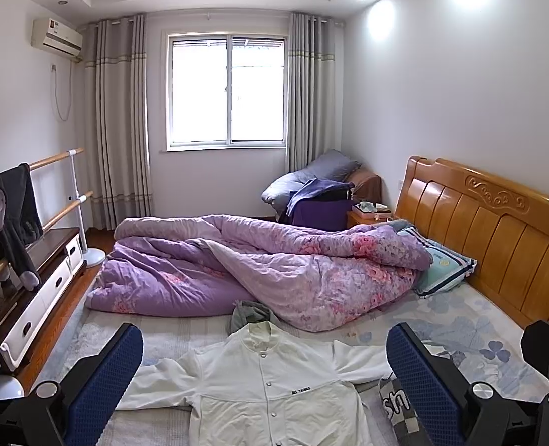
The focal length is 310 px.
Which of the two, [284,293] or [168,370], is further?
[284,293]

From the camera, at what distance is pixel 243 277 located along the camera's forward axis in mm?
1377

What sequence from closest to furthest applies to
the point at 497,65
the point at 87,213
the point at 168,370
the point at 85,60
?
the point at 168,370
the point at 497,65
the point at 85,60
the point at 87,213

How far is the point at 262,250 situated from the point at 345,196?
1.288 metres

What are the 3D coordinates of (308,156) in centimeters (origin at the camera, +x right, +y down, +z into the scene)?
(38.6, -76.4, 348.0)

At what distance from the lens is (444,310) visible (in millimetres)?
1347

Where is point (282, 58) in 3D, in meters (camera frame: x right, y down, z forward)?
(0.098, -1.858, 3.140)

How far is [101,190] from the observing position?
10.189ft

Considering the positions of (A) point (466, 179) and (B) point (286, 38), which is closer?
(A) point (466, 179)

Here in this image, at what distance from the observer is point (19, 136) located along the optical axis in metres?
1.827

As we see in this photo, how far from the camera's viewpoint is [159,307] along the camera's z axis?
125.7 centimetres

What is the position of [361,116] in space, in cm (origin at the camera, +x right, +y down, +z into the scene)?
(91.3, -112.6, 302.8)

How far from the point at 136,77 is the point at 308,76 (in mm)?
1864

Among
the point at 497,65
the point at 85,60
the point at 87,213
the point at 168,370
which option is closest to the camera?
the point at 168,370

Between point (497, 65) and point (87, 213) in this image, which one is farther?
point (87, 213)

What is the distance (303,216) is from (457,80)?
1649mm

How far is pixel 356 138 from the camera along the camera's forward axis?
3196mm

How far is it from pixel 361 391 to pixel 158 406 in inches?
27.26

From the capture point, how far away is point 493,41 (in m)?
1.257

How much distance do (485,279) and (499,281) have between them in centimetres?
10.5

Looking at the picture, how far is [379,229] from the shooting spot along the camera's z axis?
5.366 ft

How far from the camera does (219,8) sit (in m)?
2.758

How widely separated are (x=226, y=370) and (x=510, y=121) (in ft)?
6.231
